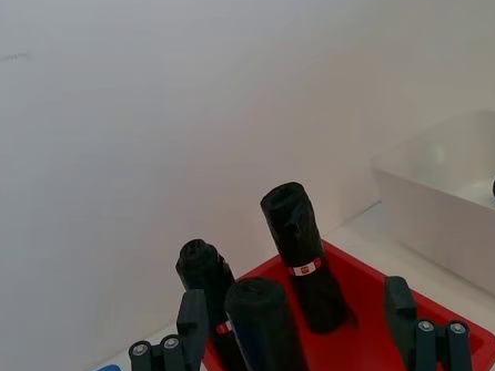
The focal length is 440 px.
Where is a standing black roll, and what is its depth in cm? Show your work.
Position in the image: (266, 337)
Edge pixels: (238, 344), (295, 325)
Size in the image = sqrt((295 - 238)^2 + (344 - 325)^2) = 60 px
True size: about 3.8 cm
Depth = focal length * true size / size in the image = 440 * 3.8 / 60 = 27.9 cm
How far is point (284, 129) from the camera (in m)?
0.56
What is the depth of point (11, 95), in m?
0.41
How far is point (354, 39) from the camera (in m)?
0.59
